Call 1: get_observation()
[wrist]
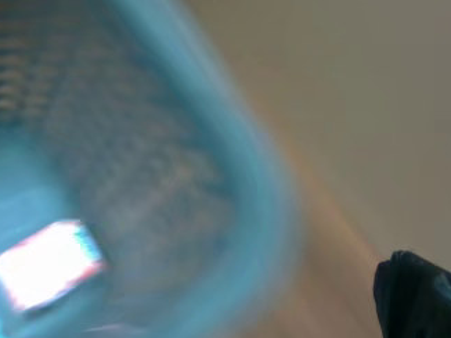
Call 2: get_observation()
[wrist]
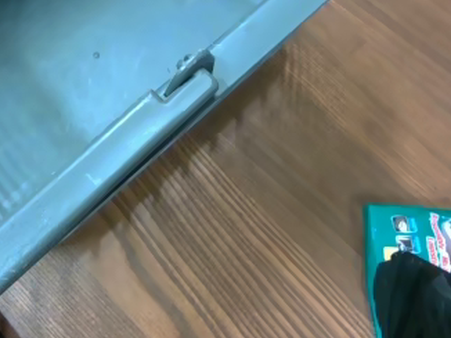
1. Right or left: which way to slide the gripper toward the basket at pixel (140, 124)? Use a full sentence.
To grasp the basket at pixel (140, 124), the jaws have to slide left.
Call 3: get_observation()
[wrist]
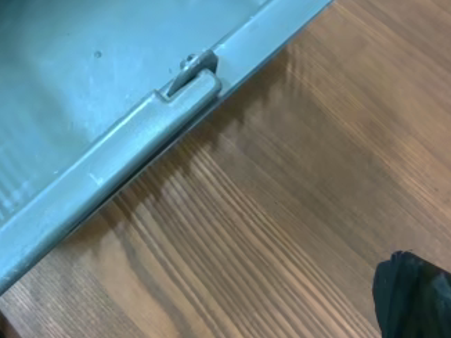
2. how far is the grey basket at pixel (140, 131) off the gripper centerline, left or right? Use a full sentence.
The arm's lateral step to align the jaws with the grey basket at pixel (140, 131) is 1.1 cm to the left.
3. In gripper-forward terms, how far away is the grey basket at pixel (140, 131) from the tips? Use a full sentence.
Depth-wise, along the approach, the grey basket at pixel (140, 131) lies in front of the fingers by 7.5 cm.
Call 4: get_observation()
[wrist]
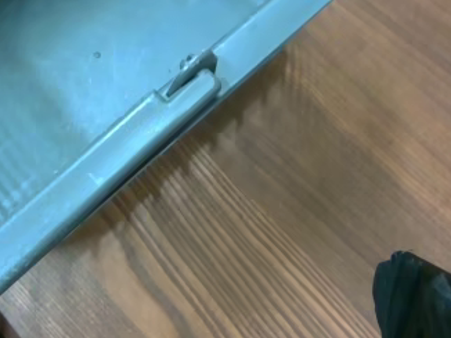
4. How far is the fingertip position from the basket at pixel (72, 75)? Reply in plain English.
Distance from the fingertips to the basket at pixel (72, 75): 37.4 cm.
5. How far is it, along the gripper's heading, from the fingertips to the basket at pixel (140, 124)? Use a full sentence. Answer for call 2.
The forward distance from the fingertips along the approach axis to the basket at pixel (140, 124) is 7.7 cm.
